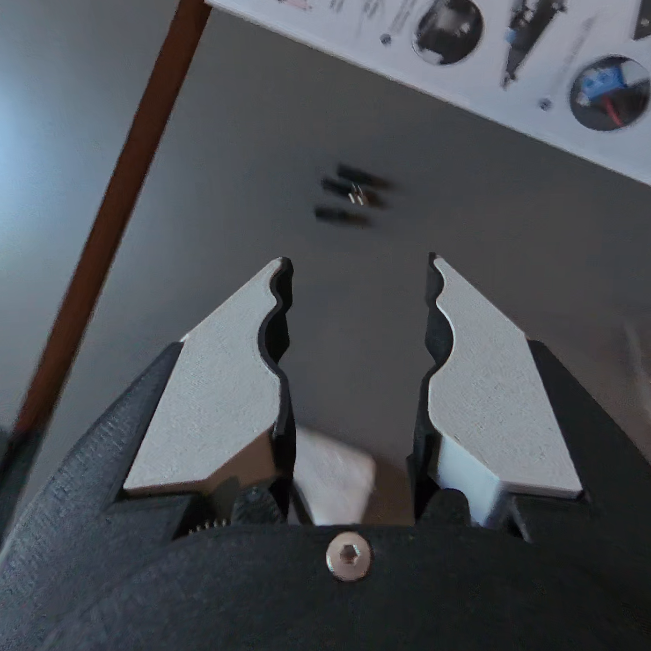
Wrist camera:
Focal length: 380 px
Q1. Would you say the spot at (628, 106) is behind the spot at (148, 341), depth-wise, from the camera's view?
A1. No

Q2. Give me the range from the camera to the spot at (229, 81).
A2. The depth is 20.0 cm.

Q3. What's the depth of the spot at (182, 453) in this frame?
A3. About 7.2 cm.

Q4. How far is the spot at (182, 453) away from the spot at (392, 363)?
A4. About 12.8 cm apart.

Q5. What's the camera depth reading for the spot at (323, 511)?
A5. Estimated at 18.5 cm.

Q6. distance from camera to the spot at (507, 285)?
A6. About 17.0 cm.

